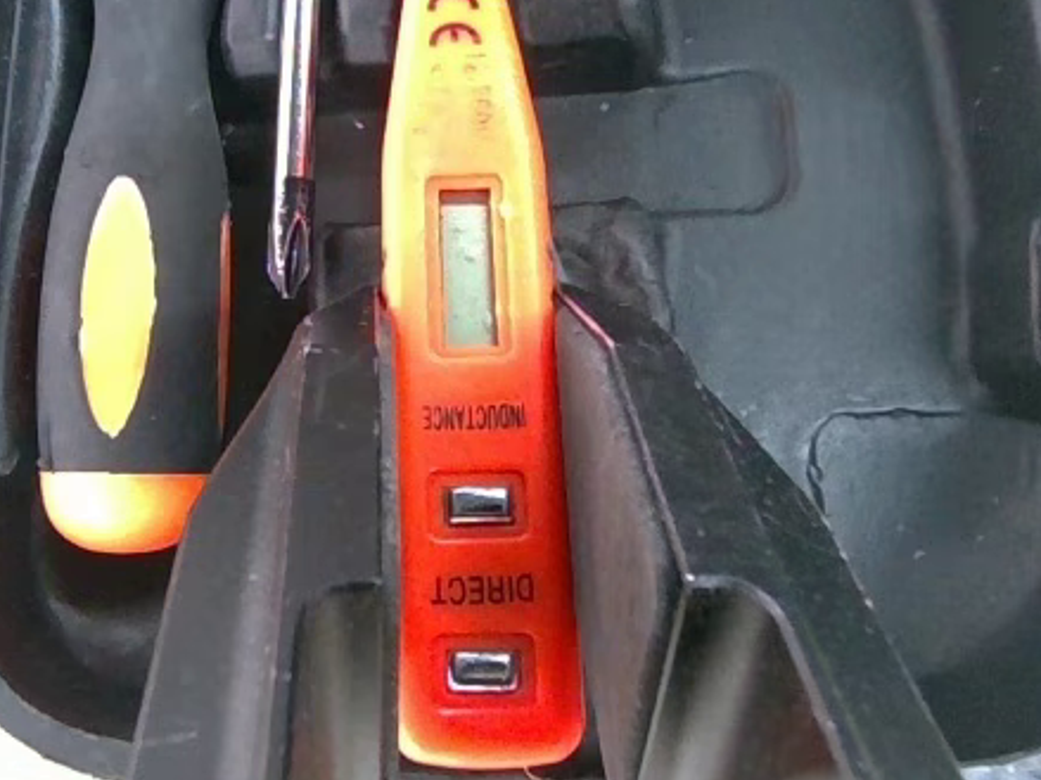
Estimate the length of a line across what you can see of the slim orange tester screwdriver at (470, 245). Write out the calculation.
Actual span ≈ 1.6 cm
Edges: (385, 248), (548, 243)
Span in pixels = sqrt((548 - 385)^2 + (248 - 243)^2) = 163 px
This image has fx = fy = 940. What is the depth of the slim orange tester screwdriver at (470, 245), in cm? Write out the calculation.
Distance from the camera = focal length * actual span / span in pixels = 940 * 1.6 / 163 = 9.2 cm
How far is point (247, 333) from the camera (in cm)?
12.5
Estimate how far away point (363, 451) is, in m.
0.07
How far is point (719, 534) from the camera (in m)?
0.06
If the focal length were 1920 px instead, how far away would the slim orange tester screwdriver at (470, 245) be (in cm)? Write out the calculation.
Distance from the camera = focal length * actual span / span in pixels = 1920 * 1.6 / 163 = 18.8 cm
